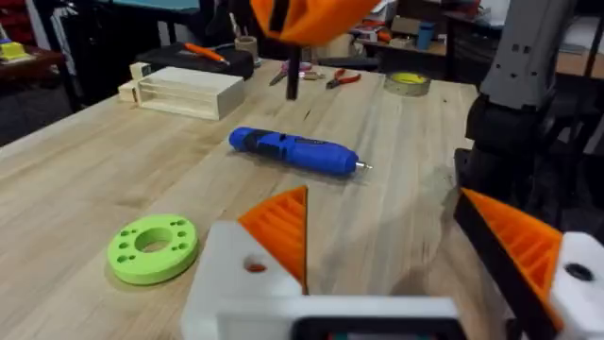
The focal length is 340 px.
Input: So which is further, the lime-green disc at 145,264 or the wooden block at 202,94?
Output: The wooden block.
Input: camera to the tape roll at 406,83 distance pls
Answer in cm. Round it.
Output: Roughly 79 cm.
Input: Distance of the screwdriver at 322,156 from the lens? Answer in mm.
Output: Roughly 486 mm.
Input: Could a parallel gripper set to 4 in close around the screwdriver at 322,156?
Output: Yep.
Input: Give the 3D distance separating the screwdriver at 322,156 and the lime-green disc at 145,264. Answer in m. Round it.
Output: Roughly 0.26 m.
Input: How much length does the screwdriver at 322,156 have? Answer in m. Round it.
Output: Roughly 0.23 m.
